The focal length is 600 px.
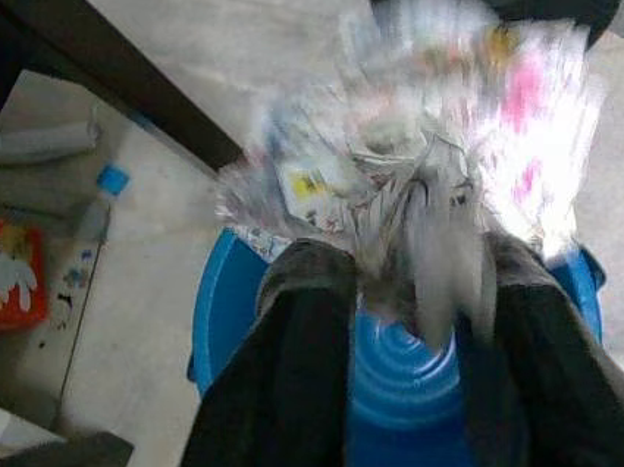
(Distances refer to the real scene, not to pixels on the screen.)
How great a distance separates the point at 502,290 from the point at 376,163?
0.04 m

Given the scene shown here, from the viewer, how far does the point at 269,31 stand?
712 mm

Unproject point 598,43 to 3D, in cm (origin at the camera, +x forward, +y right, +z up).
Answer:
(61.5, 30.8, 20.4)

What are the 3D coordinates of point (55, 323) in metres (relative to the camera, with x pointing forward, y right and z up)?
(0.729, -0.301, -0.106)

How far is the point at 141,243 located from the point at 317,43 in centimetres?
31.3

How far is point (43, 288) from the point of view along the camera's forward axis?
2.400 ft

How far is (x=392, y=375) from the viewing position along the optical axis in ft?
2.00

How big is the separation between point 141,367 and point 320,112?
2.128ft

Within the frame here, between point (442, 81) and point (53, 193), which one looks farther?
point (53, 193)

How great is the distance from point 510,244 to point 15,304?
70.1cm

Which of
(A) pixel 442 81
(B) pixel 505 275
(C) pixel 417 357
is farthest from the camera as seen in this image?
(C) pixel 417 357

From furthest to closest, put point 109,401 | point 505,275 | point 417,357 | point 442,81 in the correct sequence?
point 109,401 → point 417,357 → point 442,81 → point 505,275

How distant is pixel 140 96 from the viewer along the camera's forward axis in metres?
0.45

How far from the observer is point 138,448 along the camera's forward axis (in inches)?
26.93

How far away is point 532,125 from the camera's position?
10.9 cm

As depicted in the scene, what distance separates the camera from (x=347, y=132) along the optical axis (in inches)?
4.09

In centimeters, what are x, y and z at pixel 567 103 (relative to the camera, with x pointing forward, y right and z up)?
(11.0, 4.9, 2.5)

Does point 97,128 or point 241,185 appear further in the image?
point 97,128

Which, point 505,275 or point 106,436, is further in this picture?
point 106,436

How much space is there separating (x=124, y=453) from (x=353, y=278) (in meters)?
0.67

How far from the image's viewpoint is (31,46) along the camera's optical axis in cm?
34.2

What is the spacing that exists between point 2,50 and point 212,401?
12.57 inches

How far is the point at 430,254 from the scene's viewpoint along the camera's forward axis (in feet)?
0.28
